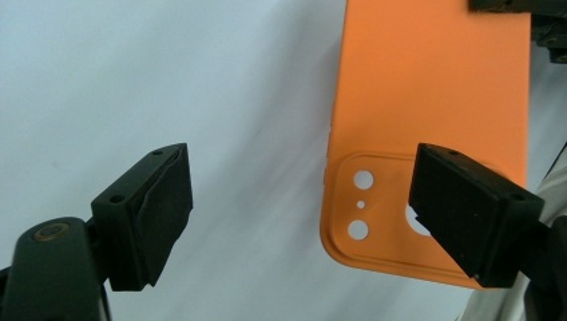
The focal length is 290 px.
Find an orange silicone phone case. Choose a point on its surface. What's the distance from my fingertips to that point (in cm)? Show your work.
Where the fingertips would meet: at (309, 165), depth ~ 11.2 cm
Orange silicone phone case: at (432, 88), depth ~ 12.1 cm
Forward = object depth - fingertip depth = 12.1 - 11.2 = 0.9 cm
Right of the fingertips ~ 5.3 cm
Down from the fingertips ~ -3.2 cm
Straight-line distance = sqrt(forward**2 + right**2 + down**2) = sqrt(0.9**2 + 5.3**2 + (-3.2)**2) = 6.3 cm
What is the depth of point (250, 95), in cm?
18.0
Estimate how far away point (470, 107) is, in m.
0.118
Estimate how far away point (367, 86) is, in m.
0.125
